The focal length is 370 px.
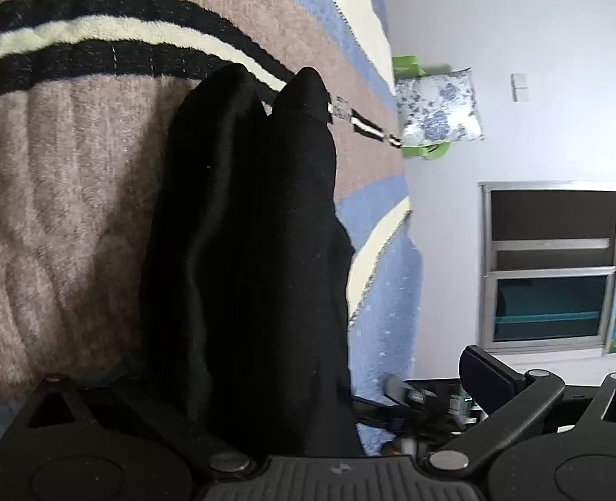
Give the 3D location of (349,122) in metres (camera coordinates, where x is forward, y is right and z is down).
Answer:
(0.517, 0.057, -0.185)

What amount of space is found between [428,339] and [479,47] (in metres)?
1.876

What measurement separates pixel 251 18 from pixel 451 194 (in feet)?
6.769

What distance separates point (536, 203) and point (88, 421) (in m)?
2.341

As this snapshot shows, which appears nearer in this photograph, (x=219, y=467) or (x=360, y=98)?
(x=219, y=467)

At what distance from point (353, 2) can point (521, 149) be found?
168.7 cm

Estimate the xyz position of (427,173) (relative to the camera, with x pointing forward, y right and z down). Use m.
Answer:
(2.050, 0.680, -0.447)

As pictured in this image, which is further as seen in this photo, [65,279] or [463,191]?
[463,191]

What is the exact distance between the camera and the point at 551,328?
210.3cm

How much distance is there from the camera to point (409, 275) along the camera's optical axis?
3.769 feet

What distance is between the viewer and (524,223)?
1.972m

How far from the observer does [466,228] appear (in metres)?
2.087

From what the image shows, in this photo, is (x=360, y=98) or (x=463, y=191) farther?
(x=463, y=191)

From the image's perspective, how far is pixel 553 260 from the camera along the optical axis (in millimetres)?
1972

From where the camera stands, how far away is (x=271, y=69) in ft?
0.737

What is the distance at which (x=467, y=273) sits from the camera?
7.087 feet

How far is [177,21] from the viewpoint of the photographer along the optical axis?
117 millimetres

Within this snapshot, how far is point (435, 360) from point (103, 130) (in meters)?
2.599

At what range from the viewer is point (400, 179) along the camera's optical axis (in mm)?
1257

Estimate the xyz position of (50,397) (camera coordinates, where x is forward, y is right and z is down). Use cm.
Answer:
(7.8, -7.0, 3.8)

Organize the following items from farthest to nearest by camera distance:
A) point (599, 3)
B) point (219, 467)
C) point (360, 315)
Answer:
point (599, 3) > point (360, 315) > point (219, 467)

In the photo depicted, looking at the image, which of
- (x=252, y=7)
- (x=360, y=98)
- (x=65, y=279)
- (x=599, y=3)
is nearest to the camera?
(x=65, y=279)

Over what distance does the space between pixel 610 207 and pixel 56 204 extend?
2568mm
